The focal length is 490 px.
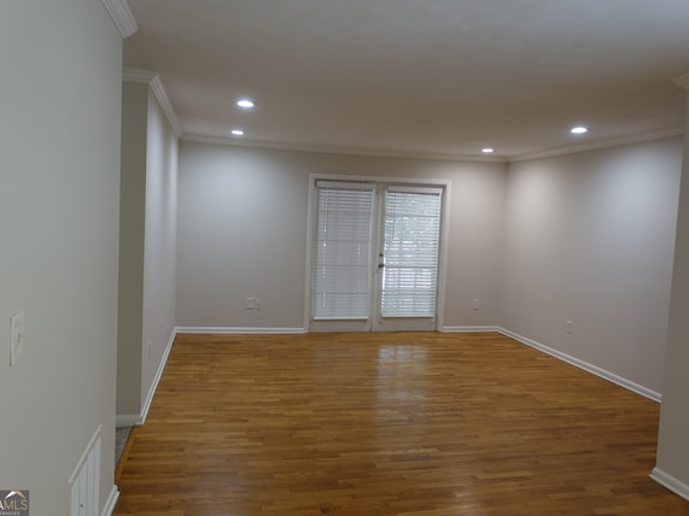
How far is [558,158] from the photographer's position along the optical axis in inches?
226

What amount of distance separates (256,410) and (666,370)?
2.76m

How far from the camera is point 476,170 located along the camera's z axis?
6646 mm

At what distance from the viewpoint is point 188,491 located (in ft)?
8.53

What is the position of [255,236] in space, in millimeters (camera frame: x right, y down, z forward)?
(-1115, -263, 6087)

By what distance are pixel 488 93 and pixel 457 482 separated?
98.9 inches

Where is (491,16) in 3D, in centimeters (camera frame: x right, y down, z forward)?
(64, -105, 213)

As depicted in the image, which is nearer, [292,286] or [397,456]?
[397,456]

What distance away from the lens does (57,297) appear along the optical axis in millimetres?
1512

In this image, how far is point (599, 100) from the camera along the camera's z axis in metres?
3.45

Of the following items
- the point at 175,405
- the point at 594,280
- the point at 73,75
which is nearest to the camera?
the point at 73,75

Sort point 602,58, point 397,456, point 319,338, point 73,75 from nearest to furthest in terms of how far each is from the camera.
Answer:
point 73,75, point 602,58, point 397,456, point 319,338

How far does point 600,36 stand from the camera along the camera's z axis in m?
2.31

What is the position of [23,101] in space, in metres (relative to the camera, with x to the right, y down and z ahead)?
(-0.80, -0.39, 1.21)

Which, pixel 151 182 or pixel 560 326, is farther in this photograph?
pixel 560 326

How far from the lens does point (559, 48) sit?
248 cm

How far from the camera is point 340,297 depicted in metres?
6.48

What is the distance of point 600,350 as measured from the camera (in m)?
5.06

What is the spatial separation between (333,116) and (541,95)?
1.73m

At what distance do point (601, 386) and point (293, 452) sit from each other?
3218 mm

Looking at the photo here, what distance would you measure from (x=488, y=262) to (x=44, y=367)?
20.0ft

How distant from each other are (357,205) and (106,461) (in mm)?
4596

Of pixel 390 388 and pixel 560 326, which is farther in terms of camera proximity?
pixel 560 326
